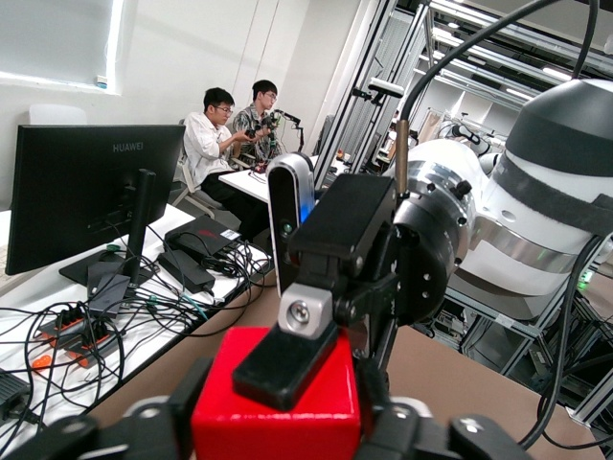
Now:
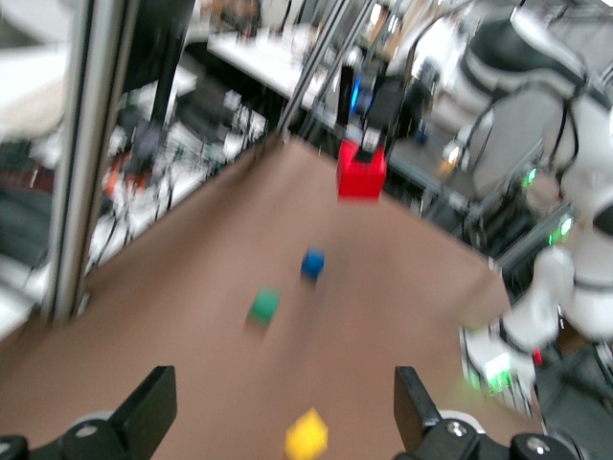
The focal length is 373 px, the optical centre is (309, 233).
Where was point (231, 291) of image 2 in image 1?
out of view
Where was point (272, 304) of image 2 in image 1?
out of view
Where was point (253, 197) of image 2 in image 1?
hidden
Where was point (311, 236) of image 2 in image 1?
hidden
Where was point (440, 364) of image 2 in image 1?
out of view
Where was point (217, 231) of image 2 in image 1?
hidden
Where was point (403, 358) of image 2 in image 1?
out of view
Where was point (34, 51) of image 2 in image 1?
hidden
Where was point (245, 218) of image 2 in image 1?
hidden
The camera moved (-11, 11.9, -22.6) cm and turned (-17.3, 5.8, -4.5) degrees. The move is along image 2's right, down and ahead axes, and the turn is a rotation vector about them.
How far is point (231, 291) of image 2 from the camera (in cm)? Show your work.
In image 1: out of view, so can't triangulate
Estimated depth ≈ 87.7 cm
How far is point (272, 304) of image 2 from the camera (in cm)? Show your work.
In image 1: out of view, so can't triangulate
Estimated depth ≈ 86.9 cm
